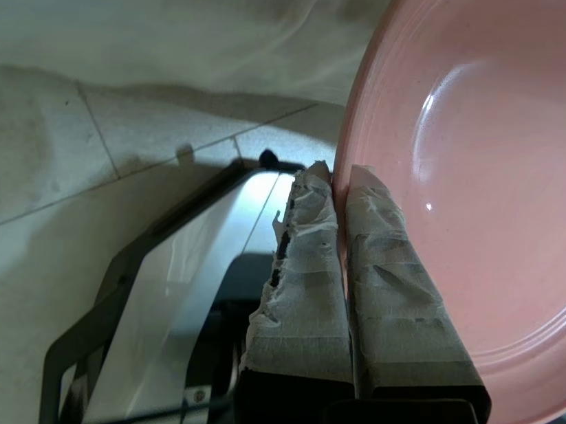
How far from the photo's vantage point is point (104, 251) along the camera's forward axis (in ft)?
2.181

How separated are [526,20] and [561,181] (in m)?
0.072

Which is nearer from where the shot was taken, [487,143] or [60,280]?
[487,143]

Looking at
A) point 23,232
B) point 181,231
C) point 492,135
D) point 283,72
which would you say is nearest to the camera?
point 492,135

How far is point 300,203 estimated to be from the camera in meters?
0.117

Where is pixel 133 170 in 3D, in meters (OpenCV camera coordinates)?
(-0.220, -0.061, 0.660)

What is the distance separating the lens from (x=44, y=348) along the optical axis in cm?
65.6

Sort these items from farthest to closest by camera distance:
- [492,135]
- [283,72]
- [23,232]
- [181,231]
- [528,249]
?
1. [23,232]
2. [181,231]
3. [283,72]
4. [528,249]
5. [492,135]

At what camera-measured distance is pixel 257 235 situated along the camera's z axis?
492 mm

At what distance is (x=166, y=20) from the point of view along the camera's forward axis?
221 millimetres

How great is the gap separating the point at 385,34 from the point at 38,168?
1.988 ft

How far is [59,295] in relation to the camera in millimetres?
651

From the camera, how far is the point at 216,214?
47.3cm

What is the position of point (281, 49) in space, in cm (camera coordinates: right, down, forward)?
(-0.1, -9.8, 26.6)

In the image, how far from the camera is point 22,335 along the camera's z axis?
64.1cm

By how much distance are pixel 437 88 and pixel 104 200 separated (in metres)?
0.591

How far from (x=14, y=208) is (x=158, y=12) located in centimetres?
50.4

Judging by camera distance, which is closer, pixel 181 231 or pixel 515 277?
pixel 515 277

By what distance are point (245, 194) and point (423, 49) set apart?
35.2 centimetres

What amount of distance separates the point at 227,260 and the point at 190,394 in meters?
0.159

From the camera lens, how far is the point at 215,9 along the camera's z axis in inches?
8.71

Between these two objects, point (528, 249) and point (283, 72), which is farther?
point (283, 72)

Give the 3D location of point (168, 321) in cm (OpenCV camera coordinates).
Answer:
(-12.3, 11.7, 48.4)
